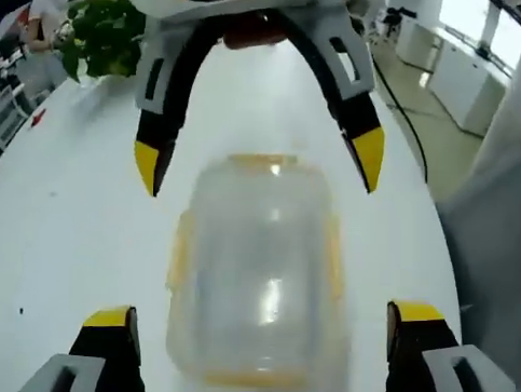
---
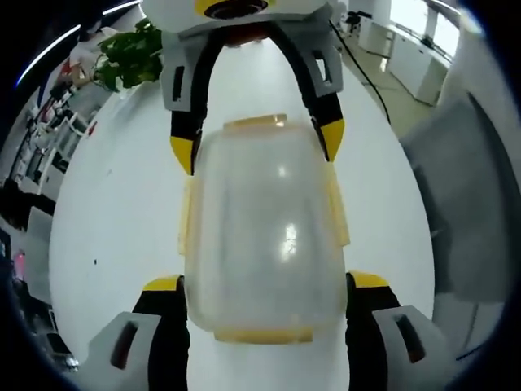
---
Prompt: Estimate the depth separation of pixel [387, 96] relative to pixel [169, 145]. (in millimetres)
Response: 1135 millimeters

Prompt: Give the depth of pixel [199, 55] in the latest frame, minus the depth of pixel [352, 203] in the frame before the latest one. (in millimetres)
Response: -176 millimeters

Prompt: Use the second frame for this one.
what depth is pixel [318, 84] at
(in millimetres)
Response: 102 millimeters

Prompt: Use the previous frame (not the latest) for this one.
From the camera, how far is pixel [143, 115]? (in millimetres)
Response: 132 millimeters

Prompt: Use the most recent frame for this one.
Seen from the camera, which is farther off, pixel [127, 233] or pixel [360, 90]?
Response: pixel [360, 90]

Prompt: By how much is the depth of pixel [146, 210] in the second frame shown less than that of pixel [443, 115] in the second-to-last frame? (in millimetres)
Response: 1561 millimeters

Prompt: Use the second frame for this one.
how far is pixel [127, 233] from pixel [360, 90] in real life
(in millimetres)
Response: 542 millimeters

